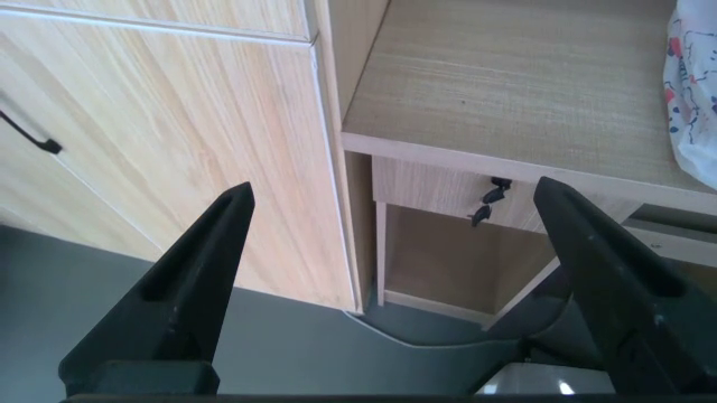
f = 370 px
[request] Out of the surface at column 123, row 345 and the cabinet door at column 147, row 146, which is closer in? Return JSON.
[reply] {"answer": "surface at column 123, row 345"}
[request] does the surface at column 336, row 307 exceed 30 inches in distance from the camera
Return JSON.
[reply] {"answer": true}
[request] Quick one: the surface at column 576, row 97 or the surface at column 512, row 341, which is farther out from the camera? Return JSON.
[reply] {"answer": "surface at column 512, row 341"}
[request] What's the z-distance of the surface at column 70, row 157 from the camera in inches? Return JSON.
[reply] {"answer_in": 21.3}
